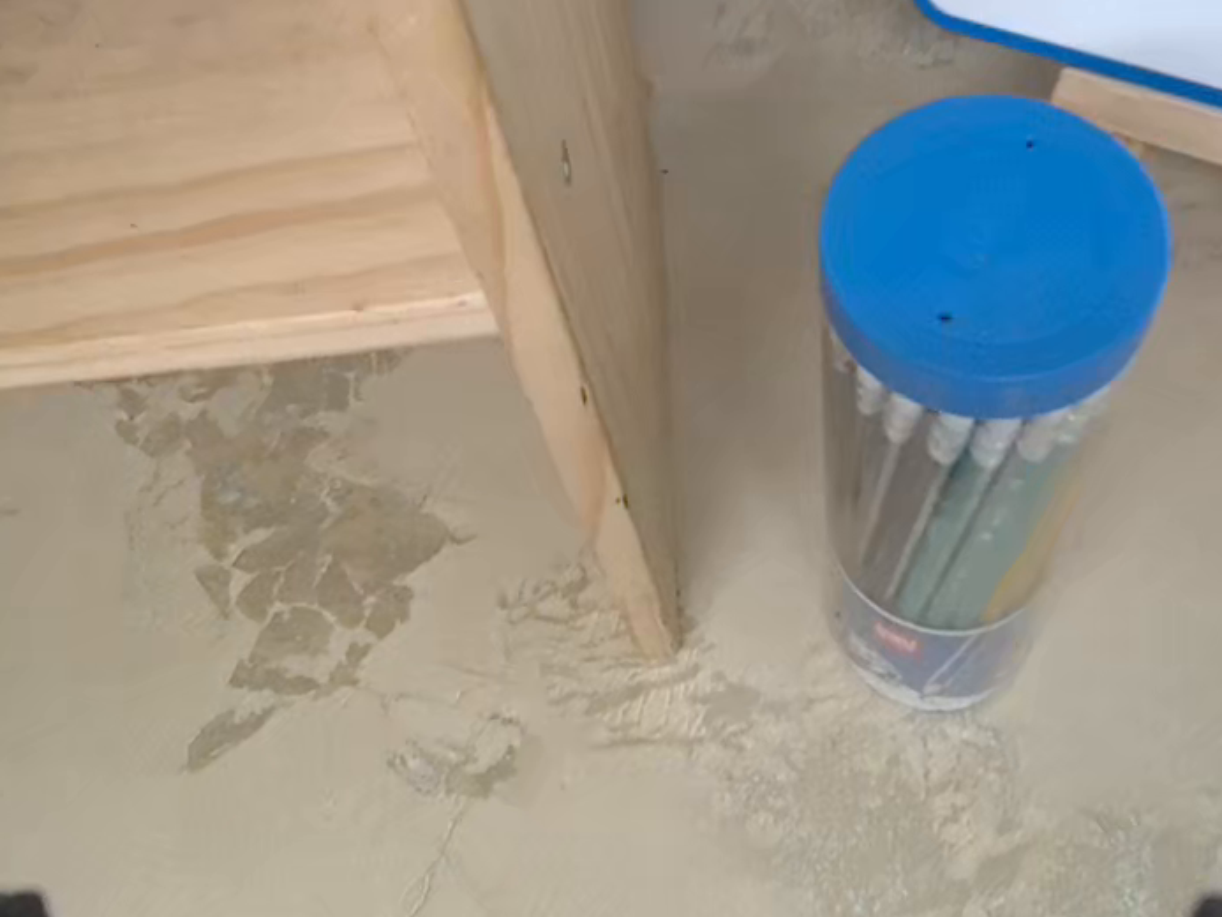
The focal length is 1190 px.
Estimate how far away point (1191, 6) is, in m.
0.387
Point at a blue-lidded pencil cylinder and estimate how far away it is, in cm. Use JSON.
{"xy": [990, 217], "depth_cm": 24.0}
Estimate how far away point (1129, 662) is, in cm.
38.9
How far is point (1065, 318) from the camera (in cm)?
22.6
